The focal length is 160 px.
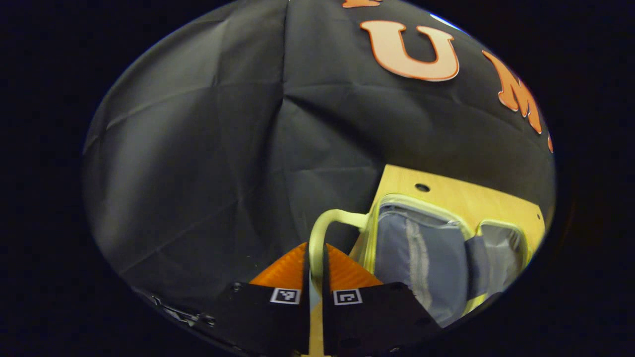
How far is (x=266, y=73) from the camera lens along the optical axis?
505mm

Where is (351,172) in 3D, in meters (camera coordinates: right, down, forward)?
(0.152, -0.043, 0.670)

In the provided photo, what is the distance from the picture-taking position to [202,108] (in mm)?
370

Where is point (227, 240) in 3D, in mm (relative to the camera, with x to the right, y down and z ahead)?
(-343, 260, 506)

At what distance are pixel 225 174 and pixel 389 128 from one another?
0.636 meters

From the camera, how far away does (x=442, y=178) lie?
48.7 cm

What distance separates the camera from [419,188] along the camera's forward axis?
0.440 meters

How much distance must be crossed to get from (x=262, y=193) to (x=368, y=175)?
463 mm

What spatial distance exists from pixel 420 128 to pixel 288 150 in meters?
0.541

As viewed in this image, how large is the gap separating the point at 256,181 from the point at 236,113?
0.318 metres

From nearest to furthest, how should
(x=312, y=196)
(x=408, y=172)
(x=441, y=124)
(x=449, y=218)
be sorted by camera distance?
(x=449, y=218) → (x=441, y=124) → (x=408, y=172) → (x=312, y=196)

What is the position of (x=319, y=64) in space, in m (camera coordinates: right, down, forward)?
(0.010, -0.537, 0.480)

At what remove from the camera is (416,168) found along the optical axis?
1.828 feet

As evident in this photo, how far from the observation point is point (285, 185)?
69.1 centimetres

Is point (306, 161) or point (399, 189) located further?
point (306, 161)

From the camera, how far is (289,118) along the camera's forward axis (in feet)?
2.049

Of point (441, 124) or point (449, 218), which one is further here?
point (441, 124)

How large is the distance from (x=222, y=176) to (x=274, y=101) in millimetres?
408

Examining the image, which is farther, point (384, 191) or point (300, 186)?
point (300, 186)

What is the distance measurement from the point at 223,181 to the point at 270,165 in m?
0.214

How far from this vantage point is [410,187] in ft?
1.468

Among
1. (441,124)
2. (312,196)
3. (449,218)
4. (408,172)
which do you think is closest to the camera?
(449,218)

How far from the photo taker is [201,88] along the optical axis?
0.332 m
